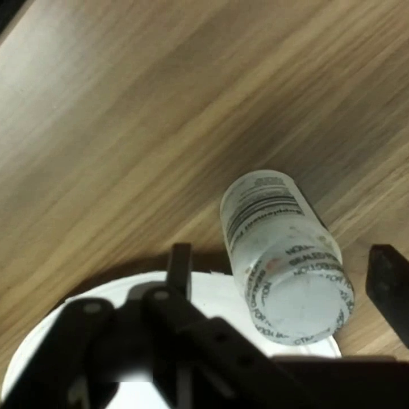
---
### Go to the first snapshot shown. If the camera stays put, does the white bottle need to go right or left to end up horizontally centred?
left

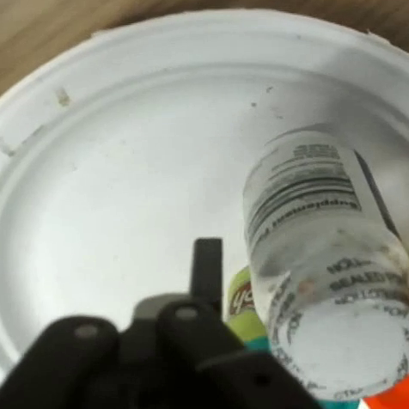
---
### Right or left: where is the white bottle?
right

